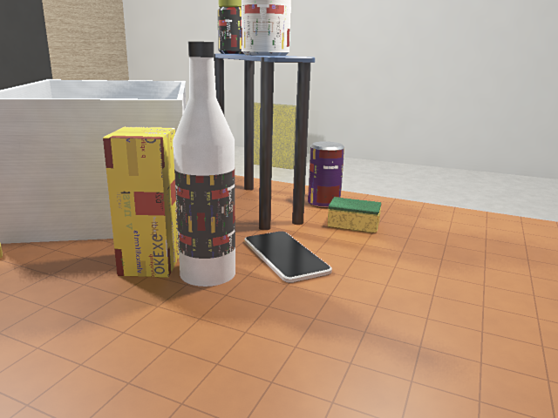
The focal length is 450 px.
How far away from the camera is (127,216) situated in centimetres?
58.4

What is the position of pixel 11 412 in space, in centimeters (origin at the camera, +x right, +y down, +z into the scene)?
(-22.6, 17.2, 38.2)

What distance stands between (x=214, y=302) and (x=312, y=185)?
0.398 metres

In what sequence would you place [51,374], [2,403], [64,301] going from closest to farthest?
[2,403], [51,374], [64,301]

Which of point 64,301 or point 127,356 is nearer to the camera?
point 127,356

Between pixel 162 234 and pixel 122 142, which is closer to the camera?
pixel 122 142

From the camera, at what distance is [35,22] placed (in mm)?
1207

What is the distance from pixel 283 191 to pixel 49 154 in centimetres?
48.3

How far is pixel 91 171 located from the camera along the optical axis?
691 millimetres

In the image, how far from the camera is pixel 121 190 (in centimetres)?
57.2

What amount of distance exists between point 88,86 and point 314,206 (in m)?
0.574

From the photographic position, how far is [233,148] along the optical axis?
0.563 meters

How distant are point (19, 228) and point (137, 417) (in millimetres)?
450

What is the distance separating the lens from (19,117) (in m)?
0.648

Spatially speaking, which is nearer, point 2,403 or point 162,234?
point 2,403

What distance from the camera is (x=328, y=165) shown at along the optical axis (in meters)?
0.864

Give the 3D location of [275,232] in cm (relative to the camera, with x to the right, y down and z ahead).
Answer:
(-0.5, 4.0, 75.0)

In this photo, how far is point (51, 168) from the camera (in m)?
0.679

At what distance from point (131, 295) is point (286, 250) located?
234 mm

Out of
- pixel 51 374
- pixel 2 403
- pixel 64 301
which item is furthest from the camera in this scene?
pixel 64 301

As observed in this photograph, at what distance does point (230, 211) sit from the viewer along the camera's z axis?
581 mm

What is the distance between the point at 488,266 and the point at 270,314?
0.349 meters

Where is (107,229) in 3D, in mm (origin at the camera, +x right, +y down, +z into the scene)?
(-275, 33, 725)
